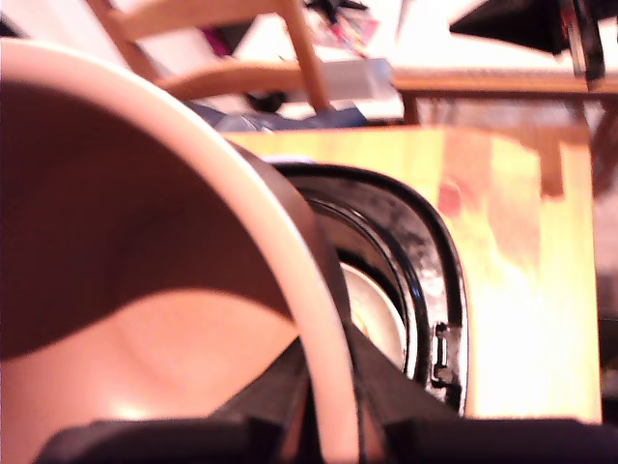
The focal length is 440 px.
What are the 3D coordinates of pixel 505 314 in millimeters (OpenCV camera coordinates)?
(147, 64, 335)

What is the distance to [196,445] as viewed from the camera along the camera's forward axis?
5.5 cm

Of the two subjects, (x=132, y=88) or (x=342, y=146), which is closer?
(x=132, y=88)

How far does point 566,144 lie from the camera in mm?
378

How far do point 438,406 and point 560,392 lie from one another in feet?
0.921

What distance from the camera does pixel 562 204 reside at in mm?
357

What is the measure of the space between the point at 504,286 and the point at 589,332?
0.063 meters

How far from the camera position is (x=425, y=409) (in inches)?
3.18

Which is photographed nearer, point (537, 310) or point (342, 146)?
point (537, 310)

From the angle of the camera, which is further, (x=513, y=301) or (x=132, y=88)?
(x=513, y=301)

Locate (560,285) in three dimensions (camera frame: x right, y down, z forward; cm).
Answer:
(18.8, 4.2, 33.3)

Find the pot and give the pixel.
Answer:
(145, 290)

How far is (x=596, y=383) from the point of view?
0.303 m

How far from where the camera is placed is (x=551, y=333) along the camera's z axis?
0.322 m

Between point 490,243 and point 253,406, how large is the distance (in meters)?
0.319

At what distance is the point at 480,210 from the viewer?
373mm

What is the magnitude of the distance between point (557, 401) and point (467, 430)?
30.7cm

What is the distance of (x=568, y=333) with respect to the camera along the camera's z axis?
1.047 feet
